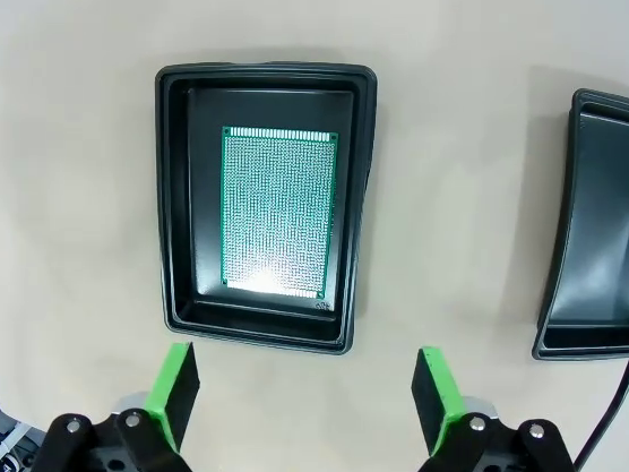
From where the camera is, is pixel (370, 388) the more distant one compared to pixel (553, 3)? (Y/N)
Y
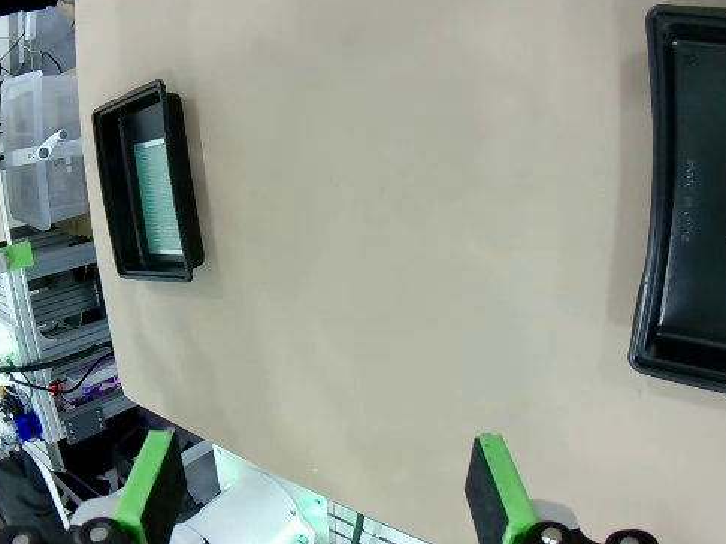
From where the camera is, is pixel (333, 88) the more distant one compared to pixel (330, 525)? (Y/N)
N
